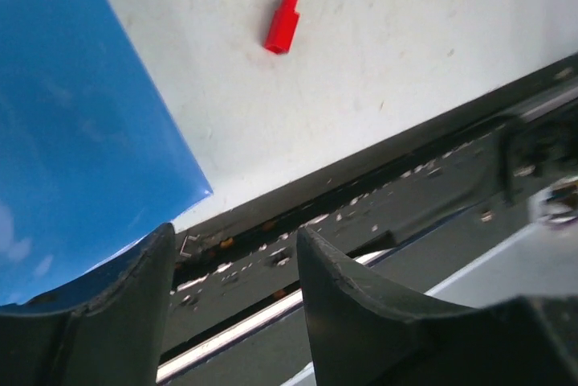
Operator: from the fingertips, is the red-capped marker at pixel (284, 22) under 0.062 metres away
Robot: no
